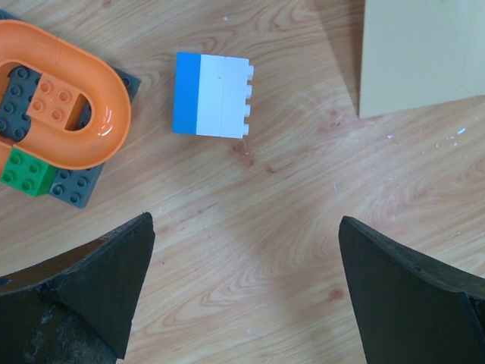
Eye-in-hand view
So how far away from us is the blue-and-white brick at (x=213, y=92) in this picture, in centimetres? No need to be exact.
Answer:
26 cm.
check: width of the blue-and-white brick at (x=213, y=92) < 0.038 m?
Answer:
No.
